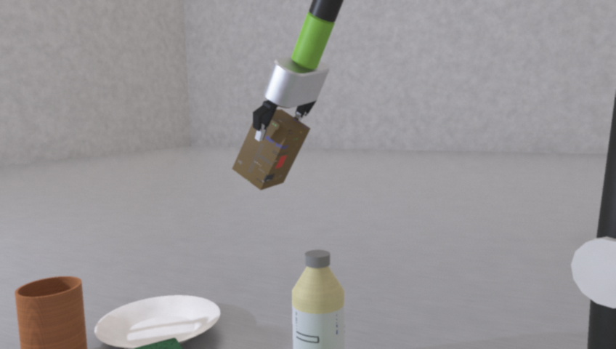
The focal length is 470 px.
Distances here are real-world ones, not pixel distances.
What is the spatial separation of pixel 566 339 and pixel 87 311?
0.734 m

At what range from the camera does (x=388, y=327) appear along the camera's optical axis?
0.693m

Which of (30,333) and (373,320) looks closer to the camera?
(30,333)

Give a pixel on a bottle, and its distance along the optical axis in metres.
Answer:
(318, 305), 0.531 metres

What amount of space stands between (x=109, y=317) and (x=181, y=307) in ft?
0.355

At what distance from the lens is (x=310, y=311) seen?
20.99 inches

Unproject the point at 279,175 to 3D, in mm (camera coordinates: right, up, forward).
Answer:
(-50, -2, 817)

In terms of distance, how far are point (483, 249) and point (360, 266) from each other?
1.032 ft

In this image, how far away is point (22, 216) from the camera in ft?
5.009

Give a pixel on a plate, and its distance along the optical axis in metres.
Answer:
(157, 321), 0.720 metres

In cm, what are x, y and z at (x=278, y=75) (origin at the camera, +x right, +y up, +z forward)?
(-4.4, 14.6, 69.2)

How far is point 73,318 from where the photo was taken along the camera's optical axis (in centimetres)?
57.8

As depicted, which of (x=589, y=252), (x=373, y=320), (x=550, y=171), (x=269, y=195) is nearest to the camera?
(x=589, y=252)

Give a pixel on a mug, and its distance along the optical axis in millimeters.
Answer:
[51,314], 559 millimeters

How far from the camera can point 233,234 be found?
1.247 metres

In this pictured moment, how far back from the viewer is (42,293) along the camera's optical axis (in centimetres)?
61.4

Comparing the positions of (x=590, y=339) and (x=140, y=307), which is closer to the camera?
(x=590, y=339)

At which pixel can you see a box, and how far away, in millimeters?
(271,151), 767 millimeters

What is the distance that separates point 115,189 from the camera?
2.055 metres

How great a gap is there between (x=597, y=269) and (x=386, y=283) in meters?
0.521

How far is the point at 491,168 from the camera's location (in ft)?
8.368
